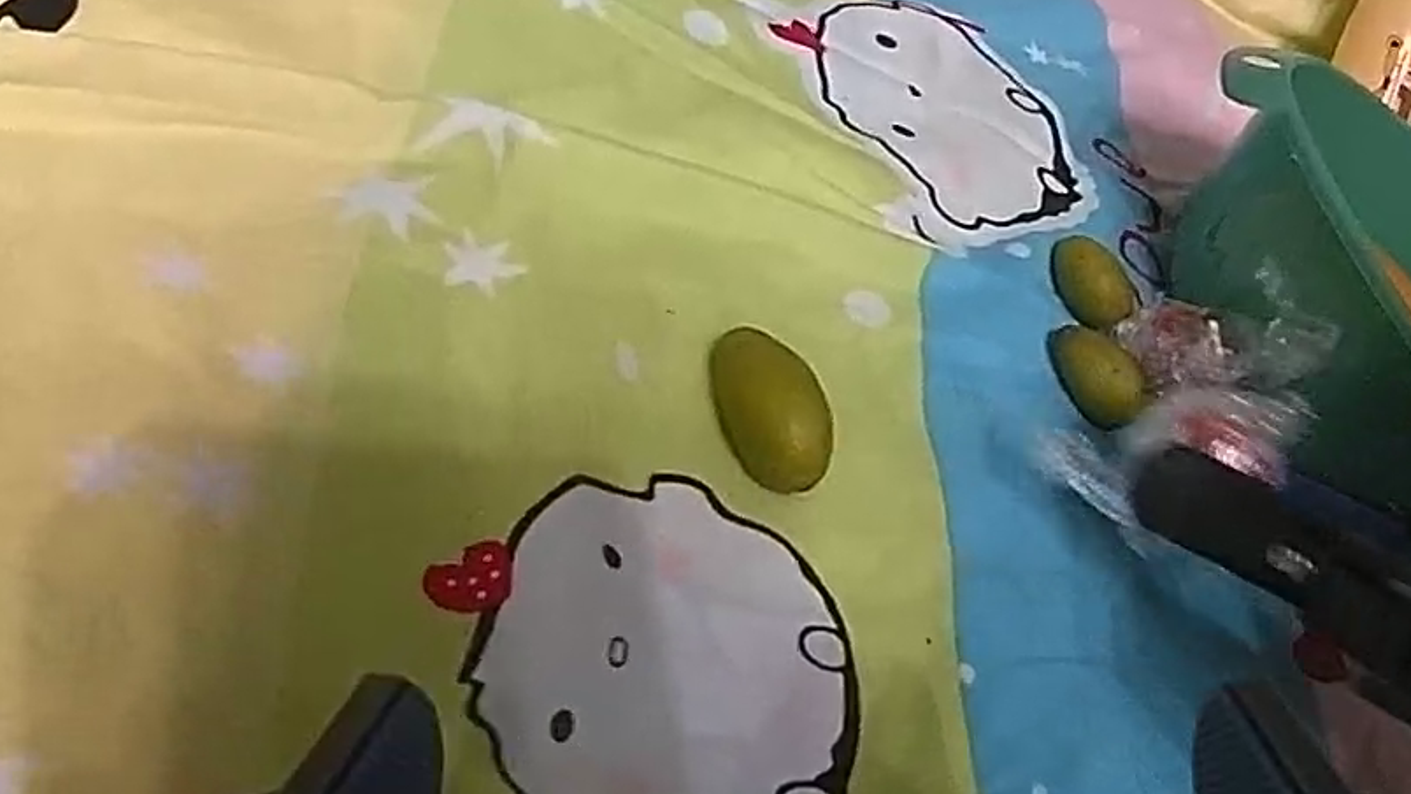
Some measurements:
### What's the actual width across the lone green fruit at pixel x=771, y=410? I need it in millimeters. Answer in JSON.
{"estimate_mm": 20}

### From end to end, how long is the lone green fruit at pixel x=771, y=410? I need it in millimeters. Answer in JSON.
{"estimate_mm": 33}

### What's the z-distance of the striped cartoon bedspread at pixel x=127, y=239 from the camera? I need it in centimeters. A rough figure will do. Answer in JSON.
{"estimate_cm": 15}

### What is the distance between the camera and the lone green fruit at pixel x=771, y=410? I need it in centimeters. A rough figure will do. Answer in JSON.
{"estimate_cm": 19}

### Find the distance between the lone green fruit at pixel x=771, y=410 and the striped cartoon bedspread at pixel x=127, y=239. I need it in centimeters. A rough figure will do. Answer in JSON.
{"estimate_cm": 12}

